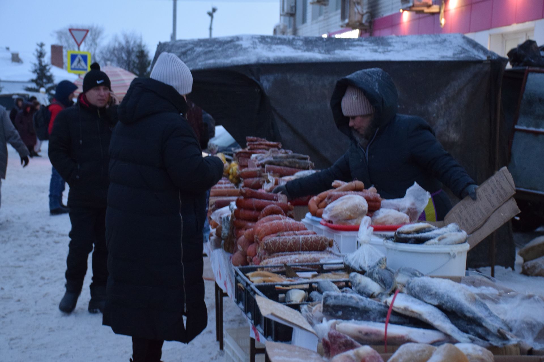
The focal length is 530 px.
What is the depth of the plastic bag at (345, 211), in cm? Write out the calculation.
Opposite edges: (323, 210), (367, 210)
True size ≈ 25.5 cm
Apparent size = 367 − 323 = 44 px
Depth = focal length × true size / apparent size = 530 × 25.5 / 44 = 307.2 cm
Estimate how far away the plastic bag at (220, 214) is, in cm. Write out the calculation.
Opposite edges: (212, 220), (228, 205)
True size ≈ 17.1 cm
Apparent size = √((228 − 212)² + (220 − 205)²) = 22 px
Depth = focal length × true size / apparent size = 530 × 17.1 / 22 = 412.0 cm
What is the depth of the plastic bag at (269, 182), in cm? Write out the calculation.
Opposite edges: (273, 176), (267, 192)
True size ≈ 14.0 cm
Apparent size = √((273 − 267)² + (192 − 176)²) = 17 px
Depth = focal length × true size / apparent size = 530 × 14.0 / 17 = 436.5 cm
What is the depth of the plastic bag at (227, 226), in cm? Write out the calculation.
Opposite edges: (226, 214), (226, 238)
True size ≈ 16.5 cm
Apparent size = 238 − 214 = 24 px
Depth = focal length × true size / apparent size = 530 × 16.5 / 24 = 364.4 cm
